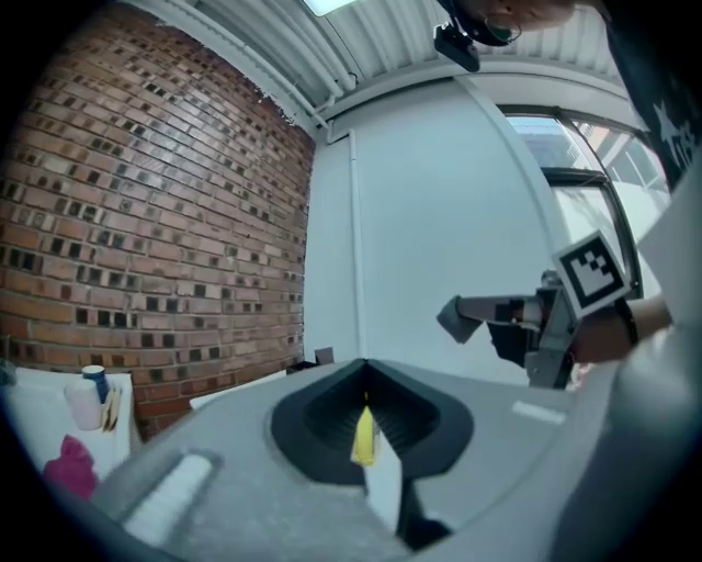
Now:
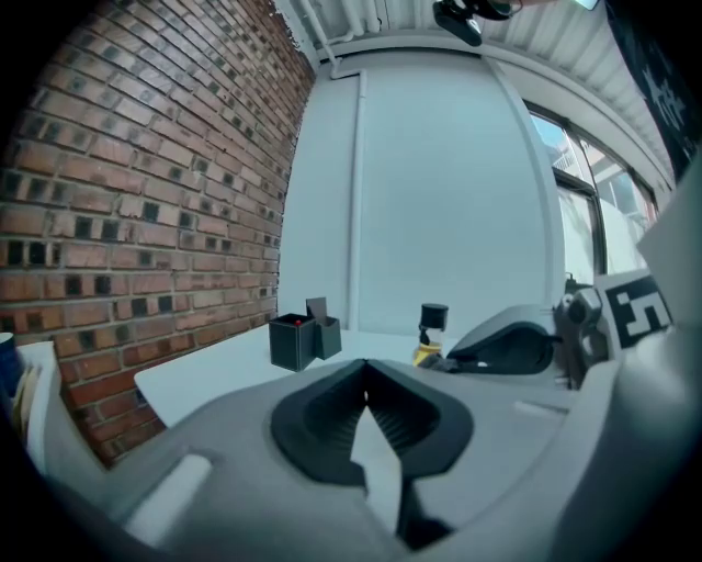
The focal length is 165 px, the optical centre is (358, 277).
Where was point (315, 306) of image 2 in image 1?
[322, 356]
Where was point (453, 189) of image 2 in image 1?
[443, 232]
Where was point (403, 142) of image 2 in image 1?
[392, 196]
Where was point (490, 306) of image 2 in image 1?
hidden
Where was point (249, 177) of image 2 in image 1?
[271, 251]
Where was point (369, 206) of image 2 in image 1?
[369, 262]
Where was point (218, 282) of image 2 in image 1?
[254, 335]
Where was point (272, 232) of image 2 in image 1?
[295, 290]
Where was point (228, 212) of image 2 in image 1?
[258, 282]
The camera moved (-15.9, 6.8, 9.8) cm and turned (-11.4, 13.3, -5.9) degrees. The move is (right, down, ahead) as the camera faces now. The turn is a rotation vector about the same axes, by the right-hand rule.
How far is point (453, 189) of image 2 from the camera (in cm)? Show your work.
In image 1: (443, 232)
Lens distortion: too large to triangulate
Depth ≈ 59.0 cm
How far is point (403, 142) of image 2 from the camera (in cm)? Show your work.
In image 1: (392, 196)
Lens distortion: too large to triangulate
Depth ≈ 63.1 cm
